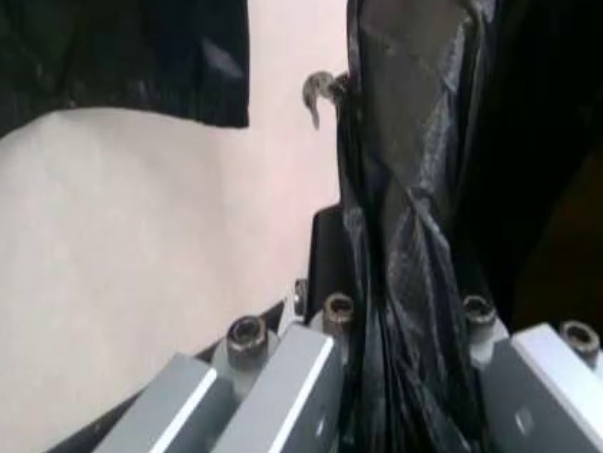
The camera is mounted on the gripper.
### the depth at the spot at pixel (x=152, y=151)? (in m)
approximately 0.436 m

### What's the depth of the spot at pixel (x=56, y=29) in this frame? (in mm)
approximately 345 mm

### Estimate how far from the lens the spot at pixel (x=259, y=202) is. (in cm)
approximately 53.8 cm

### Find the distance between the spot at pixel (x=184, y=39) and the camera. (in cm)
approximately 34.5 cm

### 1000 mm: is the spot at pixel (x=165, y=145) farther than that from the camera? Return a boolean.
false

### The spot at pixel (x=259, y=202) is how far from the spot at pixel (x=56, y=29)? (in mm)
approximately 249 mm

